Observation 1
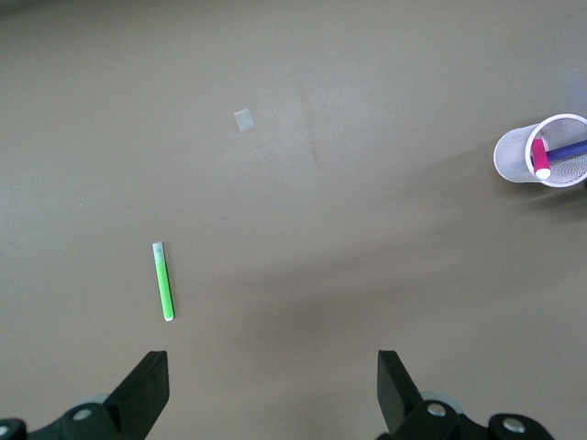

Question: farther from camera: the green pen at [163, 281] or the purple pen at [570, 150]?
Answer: green pen

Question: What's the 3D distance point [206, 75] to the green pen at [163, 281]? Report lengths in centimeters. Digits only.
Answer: 33.6

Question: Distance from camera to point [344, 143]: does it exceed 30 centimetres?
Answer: yes

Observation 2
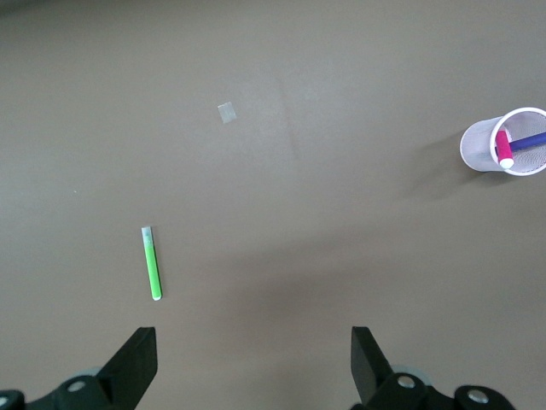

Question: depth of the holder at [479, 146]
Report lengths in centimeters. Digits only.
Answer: 48.1

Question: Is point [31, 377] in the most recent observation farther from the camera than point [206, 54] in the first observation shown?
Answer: yes

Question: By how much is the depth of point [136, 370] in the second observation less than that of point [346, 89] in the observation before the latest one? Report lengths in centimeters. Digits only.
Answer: 40.9

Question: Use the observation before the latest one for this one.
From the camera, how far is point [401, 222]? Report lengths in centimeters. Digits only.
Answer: 55.6

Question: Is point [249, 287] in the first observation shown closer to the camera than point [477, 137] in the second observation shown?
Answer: no

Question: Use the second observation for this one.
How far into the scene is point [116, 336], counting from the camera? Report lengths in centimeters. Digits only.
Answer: 61.0

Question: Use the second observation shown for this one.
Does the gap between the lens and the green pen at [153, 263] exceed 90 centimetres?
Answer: no

